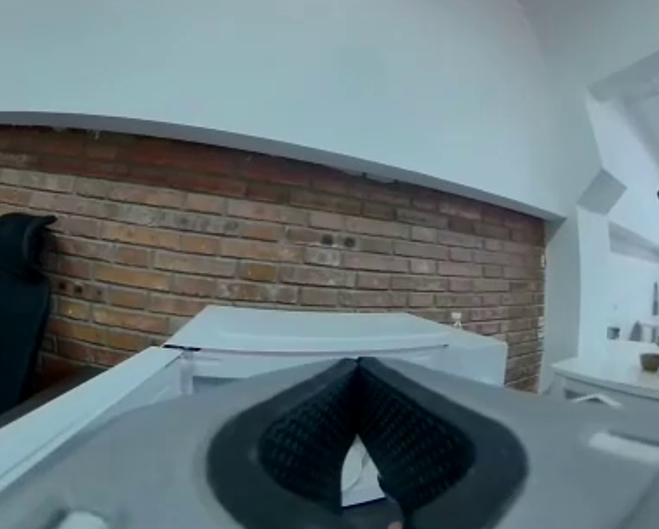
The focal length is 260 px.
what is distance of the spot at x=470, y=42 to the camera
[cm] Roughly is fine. 85 cm.
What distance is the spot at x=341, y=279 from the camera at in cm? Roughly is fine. 82 cm.
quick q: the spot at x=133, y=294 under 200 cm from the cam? Yes.
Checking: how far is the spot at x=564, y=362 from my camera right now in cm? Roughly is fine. 81 cm.
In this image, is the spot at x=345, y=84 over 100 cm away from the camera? No.
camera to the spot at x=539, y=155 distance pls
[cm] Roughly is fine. 93 cm.
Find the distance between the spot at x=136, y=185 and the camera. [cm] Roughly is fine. 67 cm.
